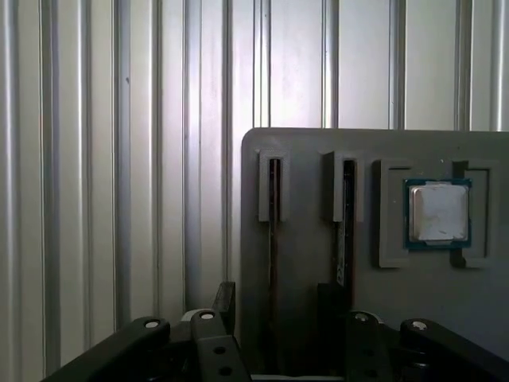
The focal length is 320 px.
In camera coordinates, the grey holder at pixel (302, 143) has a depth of 7 in.
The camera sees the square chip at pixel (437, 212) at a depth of 6 in.
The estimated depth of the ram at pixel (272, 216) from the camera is 6 in.
